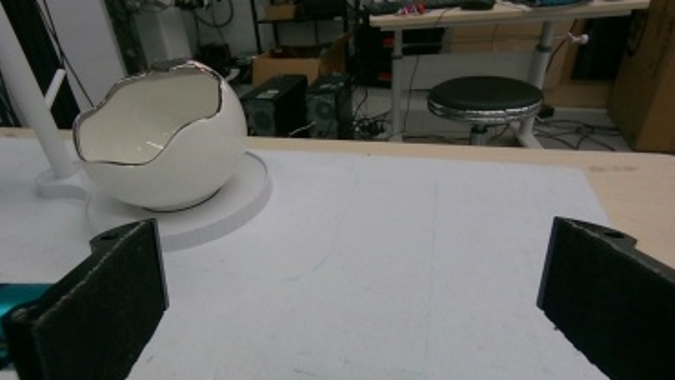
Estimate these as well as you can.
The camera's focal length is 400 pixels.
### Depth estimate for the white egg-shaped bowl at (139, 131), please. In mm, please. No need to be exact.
353

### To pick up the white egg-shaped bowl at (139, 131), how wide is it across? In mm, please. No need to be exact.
122

